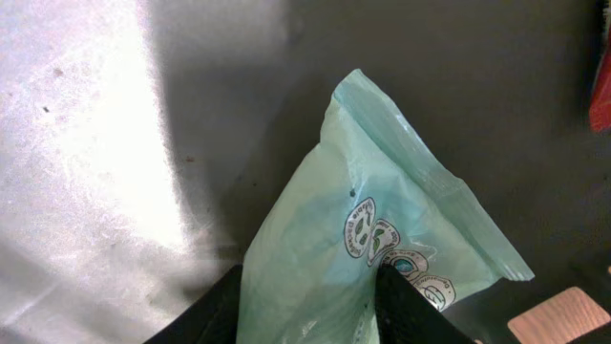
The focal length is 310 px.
- Looking at the image, is the pale green packet situated on the gripper's left or right?
- right
- Before grasping, in my camera's picture, do I need to go up or down to point straight at the pale green packet?
- up
